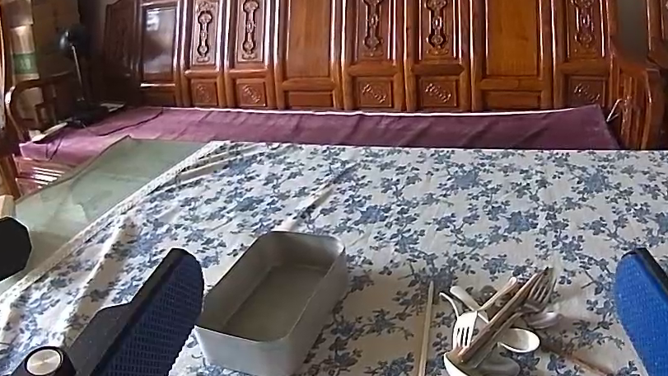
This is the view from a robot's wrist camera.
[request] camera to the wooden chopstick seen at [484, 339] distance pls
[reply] around 49.2 centimetres
